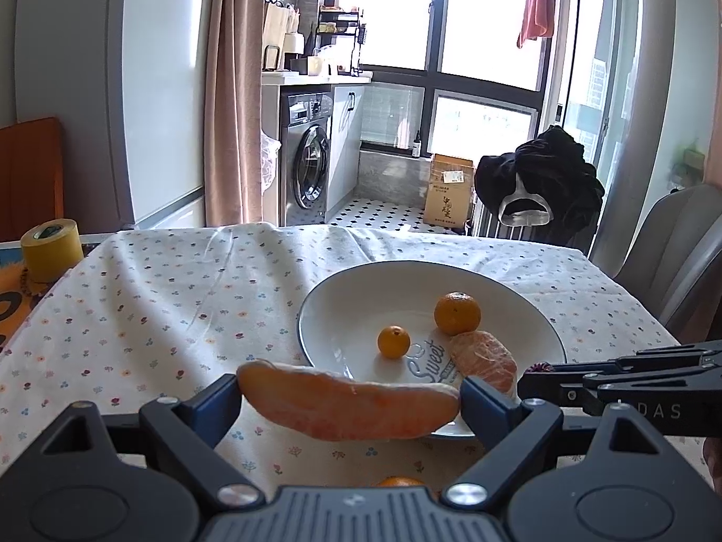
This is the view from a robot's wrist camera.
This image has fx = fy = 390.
Numbering them 1 and 2 from the right in this photo, which gets number 1, the yellow tape roll or the peeled citrus segment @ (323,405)?
the peeled citrus segment

Which side of the frame should the arm head for if it wants to touch the yellow tape roll: left or right?
left

If a fog effect that thickens with distance were added to this image, which of the small yellow fruit @ (393,341) or the peeled citrus segment would stay more clearly visible?
the peeled citrus segment

